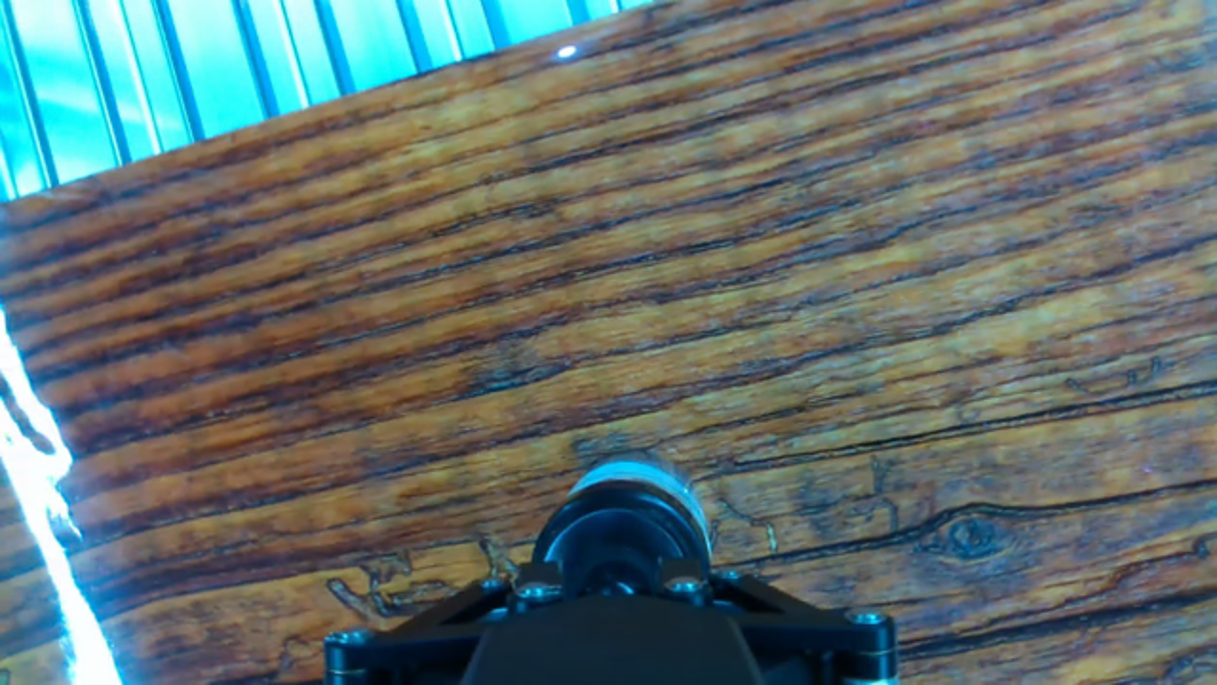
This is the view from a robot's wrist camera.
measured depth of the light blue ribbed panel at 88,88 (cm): 44
